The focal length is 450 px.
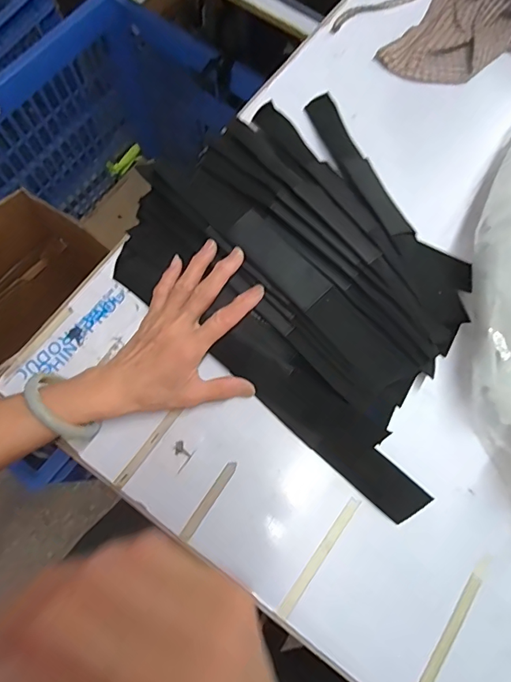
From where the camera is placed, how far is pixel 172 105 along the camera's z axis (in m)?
1.092

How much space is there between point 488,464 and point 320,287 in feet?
0.717

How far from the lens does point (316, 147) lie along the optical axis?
19.60 inches

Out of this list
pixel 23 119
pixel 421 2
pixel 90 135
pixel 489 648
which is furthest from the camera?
pixel 90 135

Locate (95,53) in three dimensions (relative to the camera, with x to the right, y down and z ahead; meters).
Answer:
(-0.362, -0.650, 1.013)

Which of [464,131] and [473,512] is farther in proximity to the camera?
[464,131]

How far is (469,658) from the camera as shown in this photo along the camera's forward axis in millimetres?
362

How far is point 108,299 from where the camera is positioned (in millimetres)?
450

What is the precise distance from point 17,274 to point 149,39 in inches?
23.86

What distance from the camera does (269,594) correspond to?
374 millimetres

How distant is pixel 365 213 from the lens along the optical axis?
455mm

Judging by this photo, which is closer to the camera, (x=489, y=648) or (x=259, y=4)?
(x=489, y=648)

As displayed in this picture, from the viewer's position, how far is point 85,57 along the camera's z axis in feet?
3.285

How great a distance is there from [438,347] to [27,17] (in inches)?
43.18

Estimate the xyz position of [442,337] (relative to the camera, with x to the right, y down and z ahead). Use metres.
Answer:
(0.177, -0.003, 0.426)

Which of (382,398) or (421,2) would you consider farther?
(421,2)

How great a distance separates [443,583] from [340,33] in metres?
0.607

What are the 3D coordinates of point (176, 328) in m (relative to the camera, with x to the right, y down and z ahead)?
(-0.068, -0.011, 0.389)

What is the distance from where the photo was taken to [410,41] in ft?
1.777

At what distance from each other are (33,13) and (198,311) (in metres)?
0.984

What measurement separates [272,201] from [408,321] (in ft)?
0.558

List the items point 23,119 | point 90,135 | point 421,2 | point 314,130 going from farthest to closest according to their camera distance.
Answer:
point 90,135
point 23,119
point 421,2
point 314,130

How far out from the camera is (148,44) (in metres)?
1.018
